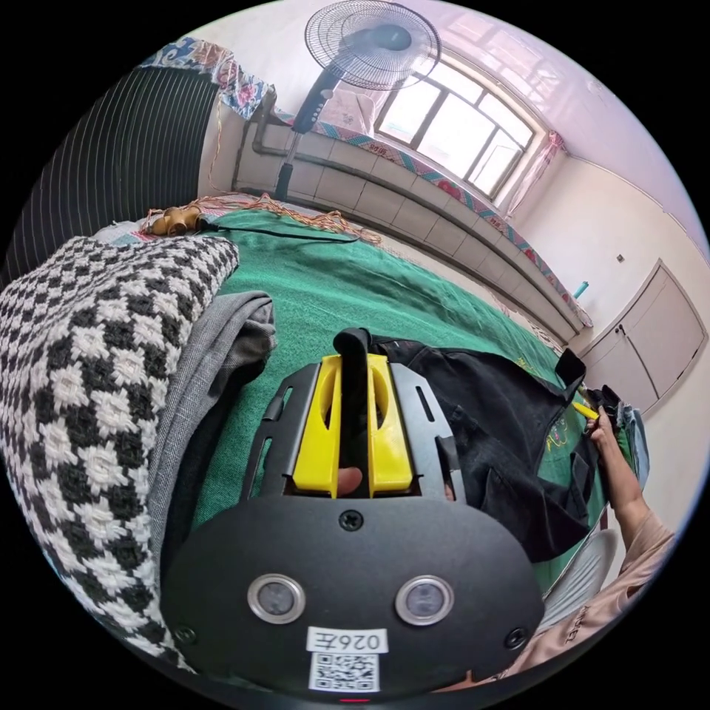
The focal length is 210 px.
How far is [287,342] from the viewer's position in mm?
292

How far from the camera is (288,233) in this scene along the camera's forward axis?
0.448 meters

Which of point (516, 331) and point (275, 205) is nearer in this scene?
point (275, 205)

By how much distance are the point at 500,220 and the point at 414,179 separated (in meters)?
0.687

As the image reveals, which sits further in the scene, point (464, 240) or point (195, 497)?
point (464, 240)

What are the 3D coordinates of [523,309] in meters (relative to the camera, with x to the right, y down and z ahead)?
(1.754, -0.537, 1.731)

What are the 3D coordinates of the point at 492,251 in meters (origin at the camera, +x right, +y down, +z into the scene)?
(1.062, -0.853, 1.299)

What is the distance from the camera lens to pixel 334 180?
3.211 feet

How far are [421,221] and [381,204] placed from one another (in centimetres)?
29.6

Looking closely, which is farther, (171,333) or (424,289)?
(424,289)

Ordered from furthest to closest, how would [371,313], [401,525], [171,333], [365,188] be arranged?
[365,188]
[371,313]
[171,333]
[401,525]

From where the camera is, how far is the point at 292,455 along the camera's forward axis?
0.068 metres

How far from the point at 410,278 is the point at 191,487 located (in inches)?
23.87

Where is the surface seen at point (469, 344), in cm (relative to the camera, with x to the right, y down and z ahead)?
(29.5, -4.3, 49.9)

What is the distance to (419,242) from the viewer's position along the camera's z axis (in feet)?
4.301

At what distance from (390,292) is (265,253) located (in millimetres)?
309

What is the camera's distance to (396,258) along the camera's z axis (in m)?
0.625

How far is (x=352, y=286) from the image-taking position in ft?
1.484

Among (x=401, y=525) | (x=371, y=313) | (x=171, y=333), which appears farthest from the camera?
(x=371, y=313)

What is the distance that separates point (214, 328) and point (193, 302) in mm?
28

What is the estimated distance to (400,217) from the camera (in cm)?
117.8

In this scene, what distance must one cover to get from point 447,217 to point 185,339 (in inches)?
62.19

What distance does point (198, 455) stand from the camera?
0.427ft
